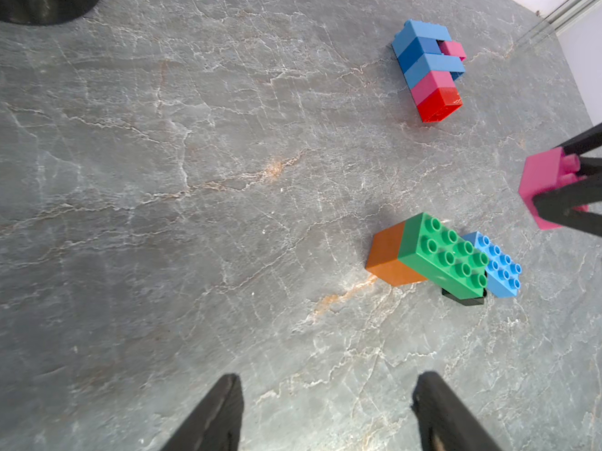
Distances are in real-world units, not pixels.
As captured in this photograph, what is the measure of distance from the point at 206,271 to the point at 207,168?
0.065m

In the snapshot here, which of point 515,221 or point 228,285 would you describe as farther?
point 515,221

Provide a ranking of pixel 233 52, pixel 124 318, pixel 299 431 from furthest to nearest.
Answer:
pixel 233 52 → pixel 299 431 → pixel 124 318

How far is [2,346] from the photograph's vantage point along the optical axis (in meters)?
0.152

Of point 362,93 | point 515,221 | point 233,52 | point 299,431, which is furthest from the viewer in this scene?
point 515,221

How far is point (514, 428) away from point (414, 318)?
13.6cm

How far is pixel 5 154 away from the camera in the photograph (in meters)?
0.170

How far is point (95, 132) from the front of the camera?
190 mm

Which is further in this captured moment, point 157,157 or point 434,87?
point 434,87

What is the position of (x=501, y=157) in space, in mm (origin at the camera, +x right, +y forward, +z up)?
(261, 377, 83)

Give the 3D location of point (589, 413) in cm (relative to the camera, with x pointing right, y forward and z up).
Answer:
(31.4, 31.4, -19.2)

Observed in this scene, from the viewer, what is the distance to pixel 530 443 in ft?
0.880

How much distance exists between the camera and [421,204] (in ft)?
0.955

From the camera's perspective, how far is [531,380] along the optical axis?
29.1cm

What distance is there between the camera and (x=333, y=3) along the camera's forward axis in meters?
0.316

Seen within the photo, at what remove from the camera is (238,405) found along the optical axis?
97mm

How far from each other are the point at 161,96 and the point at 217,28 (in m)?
0.079

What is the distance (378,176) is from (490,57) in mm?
339

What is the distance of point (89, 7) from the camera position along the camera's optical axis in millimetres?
204

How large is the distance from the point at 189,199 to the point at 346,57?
21.0cm

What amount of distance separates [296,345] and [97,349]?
109 mm

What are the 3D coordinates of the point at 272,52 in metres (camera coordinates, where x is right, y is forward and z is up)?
(-0.024, 0.263, 0.140)

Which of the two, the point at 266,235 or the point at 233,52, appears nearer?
the point at 266,235
